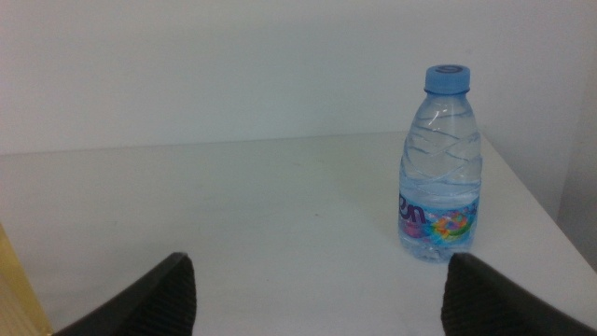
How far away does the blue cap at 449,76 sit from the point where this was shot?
~31 centimetres
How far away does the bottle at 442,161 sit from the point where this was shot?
~33 centimetres
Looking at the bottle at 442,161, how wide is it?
~6 centimetres
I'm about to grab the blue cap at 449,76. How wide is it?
~3 centimetres
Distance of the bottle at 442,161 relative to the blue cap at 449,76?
~7 centimetres
